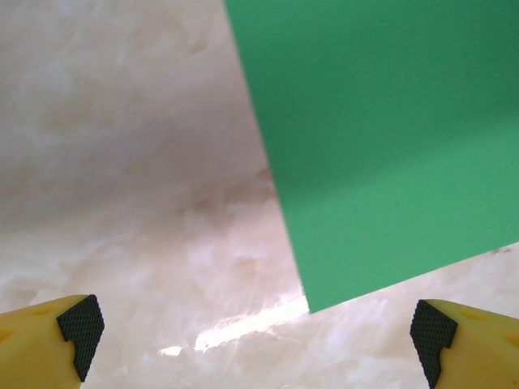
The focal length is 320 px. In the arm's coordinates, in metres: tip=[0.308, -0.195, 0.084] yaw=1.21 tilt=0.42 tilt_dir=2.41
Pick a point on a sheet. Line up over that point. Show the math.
Sheet: at (389, 146)
Spot straight below the gripper: (234, 255)
Offset right in the image ≈ 0.082 m
Offset up in the image ≈ 0.057 m
Image right, in the arm's axes = (cos(yaw), sin(yaw)) = (cos(1.21), sin(1.21)) = (0.353, 0.936)
Image up, in the arm's axes = (-sin(yaw), cos(yaw)) = (-0.936, 0.353)
Move = offset right × image right + offset up × image up = 0.082 × (0.353, 0.936) + 0.057 × (-0.936, 0.353) = (-0.024, 0.097) m
New position = tip + move = (0.308, -0.195) + (-0.024, 0.097) = (0.284, -0.098) m
Length of the move = √((-0.024)² + 0.097²) = 0.100 m
Lined up before moving (within 0.02 m)? 0.100 ≥ 0.02, so no
